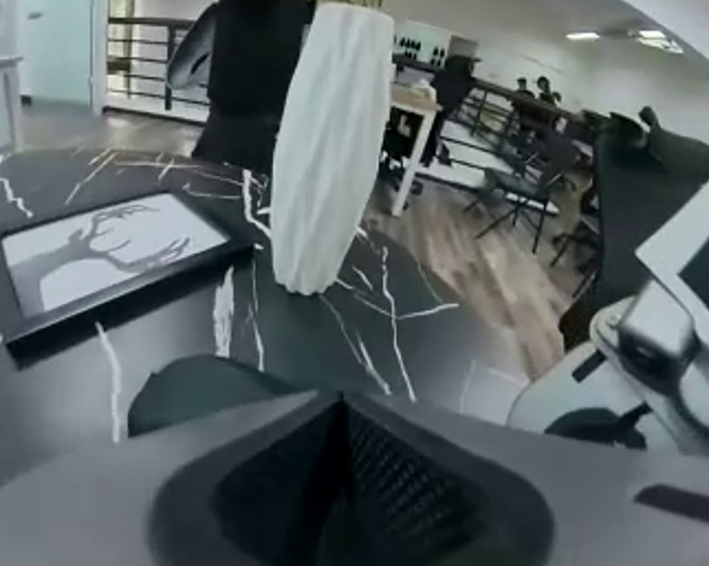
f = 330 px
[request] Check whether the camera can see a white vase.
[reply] Yes.
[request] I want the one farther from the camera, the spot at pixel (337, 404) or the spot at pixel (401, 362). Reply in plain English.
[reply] That would be the spot at pixel (401, 362).
